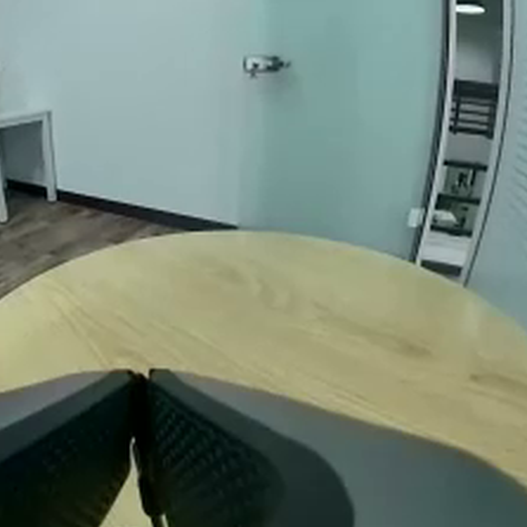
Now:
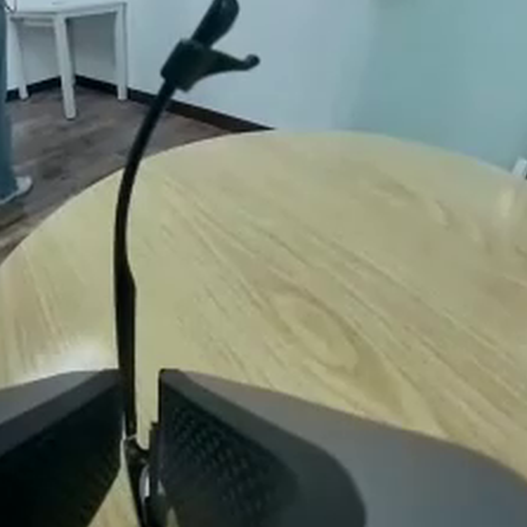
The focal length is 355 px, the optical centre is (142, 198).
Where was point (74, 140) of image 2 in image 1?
[7, 244]
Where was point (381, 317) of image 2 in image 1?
[191, 366]
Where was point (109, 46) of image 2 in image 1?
[37, 151]
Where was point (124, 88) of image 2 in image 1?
[53, 190]
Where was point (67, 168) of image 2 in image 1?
[1, 272]
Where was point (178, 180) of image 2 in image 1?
[67, 287]
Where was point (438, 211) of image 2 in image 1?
[259, 286]
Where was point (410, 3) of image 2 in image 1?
[292, 99]
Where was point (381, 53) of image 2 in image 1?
[275, 139]
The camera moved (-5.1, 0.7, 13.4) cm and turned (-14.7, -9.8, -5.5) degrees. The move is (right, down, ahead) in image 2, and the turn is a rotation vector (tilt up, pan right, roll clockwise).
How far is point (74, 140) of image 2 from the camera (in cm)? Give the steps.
Same point in image 1: (7, 244)
Lens distortion: small
Without the rotation = (7, 244) rotated by (14.7, 9.8, 5.5) degrees = (73, 143)
Disparity in y = 143 - 140 = 3 px, too small to triangulate
Depth by eye: about 208.1 cm
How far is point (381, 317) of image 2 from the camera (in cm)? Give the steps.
Same point in image 1: (191, 366)
Lens distortion: too large to triangulate
Depth by eye: about 17.5 cm
